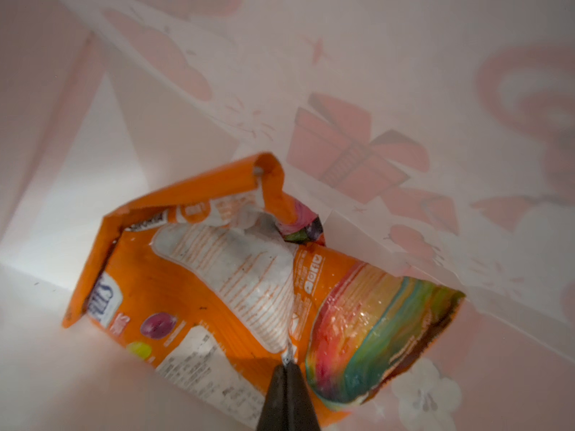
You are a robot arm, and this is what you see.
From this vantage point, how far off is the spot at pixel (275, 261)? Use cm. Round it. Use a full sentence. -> The camera is separated from the spot at pixel (275, 261) by 11 cm.
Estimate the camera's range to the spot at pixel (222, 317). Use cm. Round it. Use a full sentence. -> The camera is separated from the spot at pixel (222, 317) by 11 cm.
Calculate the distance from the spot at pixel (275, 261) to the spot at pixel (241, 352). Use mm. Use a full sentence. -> Measured in 3D, the distance from the spot at pixel (275, 261) to the spot at pixel (241, 352) is 42 mm.
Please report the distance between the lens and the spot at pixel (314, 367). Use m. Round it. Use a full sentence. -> The spot at pixel (314, 367) lies at roughly 0.09 m from the camera.
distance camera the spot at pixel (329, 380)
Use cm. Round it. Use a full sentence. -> The depth of the spot at pixel (329, 380) is 9 cm.
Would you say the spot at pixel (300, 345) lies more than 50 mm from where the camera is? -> Yes.
